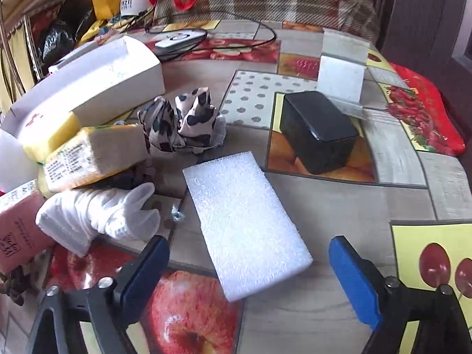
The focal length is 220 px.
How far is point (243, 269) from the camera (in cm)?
10.6
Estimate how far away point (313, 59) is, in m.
0.302
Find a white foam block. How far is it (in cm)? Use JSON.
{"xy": [256, 247], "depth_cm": 11.1}
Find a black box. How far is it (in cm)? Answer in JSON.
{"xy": [322, 136], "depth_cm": 14.1}
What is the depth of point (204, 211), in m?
0.124
